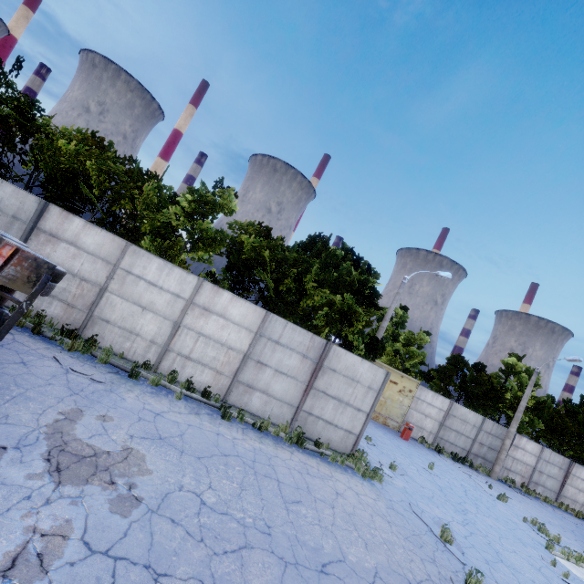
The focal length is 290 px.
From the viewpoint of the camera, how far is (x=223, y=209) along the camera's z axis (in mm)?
12219

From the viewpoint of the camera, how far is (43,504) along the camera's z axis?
13.6ft

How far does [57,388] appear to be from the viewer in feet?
22.5

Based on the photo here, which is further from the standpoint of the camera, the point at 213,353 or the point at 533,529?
the point at 533,529

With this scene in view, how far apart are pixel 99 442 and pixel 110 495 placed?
1412mm

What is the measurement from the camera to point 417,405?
21.4 m

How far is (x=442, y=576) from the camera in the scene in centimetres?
704

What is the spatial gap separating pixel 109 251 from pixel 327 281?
9.77 m

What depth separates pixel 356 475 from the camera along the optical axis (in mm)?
10250

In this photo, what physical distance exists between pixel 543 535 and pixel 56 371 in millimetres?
21660

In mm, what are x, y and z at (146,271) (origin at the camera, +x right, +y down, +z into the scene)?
(-5160, -728, 10352)

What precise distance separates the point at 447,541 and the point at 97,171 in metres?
17.1

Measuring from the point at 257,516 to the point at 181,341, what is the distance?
6.34 m

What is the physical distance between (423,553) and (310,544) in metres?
3.86

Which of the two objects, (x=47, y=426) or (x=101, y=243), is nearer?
(x=47, y=426)

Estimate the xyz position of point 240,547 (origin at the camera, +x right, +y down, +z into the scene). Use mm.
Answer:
(-892, 4415, 5055)

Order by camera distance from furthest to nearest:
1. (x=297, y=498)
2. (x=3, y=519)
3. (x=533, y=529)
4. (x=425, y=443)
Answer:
(x=425, y=443) → (x=533, y=529) → (x=297, y=498) → (x=3, y=519)

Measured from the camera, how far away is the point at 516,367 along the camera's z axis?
1077 inches

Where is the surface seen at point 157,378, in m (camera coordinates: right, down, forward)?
(-4.35, 2.78, 9.43)

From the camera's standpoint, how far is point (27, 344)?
812cm

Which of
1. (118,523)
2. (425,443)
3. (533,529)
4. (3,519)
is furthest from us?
(425,443)

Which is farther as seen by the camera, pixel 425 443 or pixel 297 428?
pixel 425 443

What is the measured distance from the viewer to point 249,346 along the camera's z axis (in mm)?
10992
